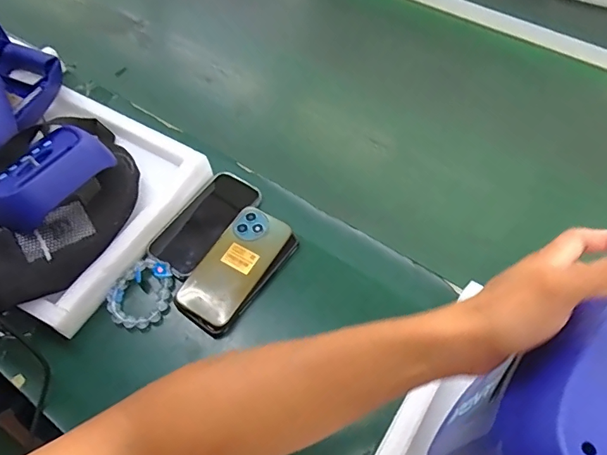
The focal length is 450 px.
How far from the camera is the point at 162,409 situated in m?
0.29

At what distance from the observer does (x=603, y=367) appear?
255mm

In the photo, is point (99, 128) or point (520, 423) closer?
point (520, 423)

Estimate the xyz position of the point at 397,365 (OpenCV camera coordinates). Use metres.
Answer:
(0.060, 0.088, 0.288)

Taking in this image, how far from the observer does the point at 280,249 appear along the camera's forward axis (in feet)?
1.86

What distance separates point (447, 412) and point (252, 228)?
0.31 m

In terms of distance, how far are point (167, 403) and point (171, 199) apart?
0.33 meters

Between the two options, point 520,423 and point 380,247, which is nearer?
point 520,423

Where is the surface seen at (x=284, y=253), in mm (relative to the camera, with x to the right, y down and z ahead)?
(-25, 33, 573)

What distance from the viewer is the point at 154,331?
534mm

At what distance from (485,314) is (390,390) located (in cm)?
8.0

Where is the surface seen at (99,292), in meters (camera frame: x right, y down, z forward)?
(-0.244, 0.077, 0.528)

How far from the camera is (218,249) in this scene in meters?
0.56

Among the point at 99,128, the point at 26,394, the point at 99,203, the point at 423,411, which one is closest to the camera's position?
the point at 423,411

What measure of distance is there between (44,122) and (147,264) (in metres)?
0.25

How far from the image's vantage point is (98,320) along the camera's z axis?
1.752ft

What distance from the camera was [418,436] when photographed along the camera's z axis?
435 millimetres

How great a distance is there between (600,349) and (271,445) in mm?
210

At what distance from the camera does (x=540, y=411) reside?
25.0 centimetres

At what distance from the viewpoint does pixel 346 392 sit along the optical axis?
0.972 feet

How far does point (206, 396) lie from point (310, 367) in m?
0.07

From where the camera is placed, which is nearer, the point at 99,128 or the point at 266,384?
the point at 266,384

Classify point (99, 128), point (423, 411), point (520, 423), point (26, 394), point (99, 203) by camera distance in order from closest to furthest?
point (520, 423), point (423, 411), point (26, 394), point (99, 203), point (99, 128)
